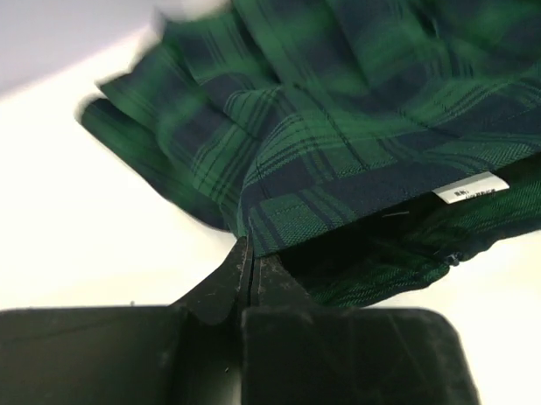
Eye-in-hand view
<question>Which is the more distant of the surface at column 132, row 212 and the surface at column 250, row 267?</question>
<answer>the surface at column 132, row 212</answer>
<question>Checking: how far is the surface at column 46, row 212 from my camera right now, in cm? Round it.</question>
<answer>about 35 centimeters</answer>
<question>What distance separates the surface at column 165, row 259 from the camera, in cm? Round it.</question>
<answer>about 32 centimeters</answer>
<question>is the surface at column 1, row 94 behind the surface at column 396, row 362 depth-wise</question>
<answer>yep</answer>
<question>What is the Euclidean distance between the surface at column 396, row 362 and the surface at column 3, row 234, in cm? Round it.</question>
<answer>about 43 centimeters</answer>
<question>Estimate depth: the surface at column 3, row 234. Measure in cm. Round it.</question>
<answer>about 35 centimeters</answer>
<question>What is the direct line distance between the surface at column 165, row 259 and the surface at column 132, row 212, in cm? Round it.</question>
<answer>about 6 centimeters</answer>
